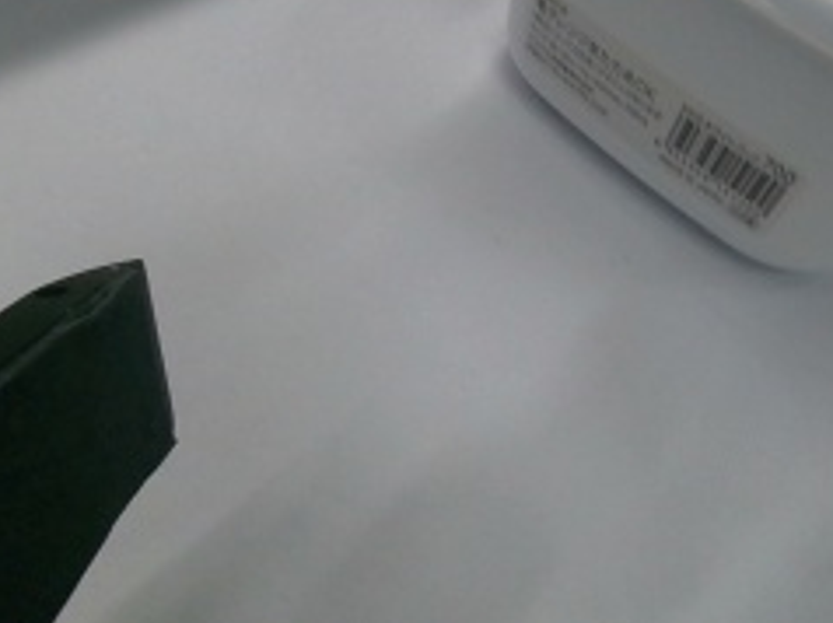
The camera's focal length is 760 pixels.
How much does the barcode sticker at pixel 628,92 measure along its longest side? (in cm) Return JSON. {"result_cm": 6.5}
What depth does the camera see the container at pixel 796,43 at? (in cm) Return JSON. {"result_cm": 12.3}
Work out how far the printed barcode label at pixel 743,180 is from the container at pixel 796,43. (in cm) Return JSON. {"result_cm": 3.2}
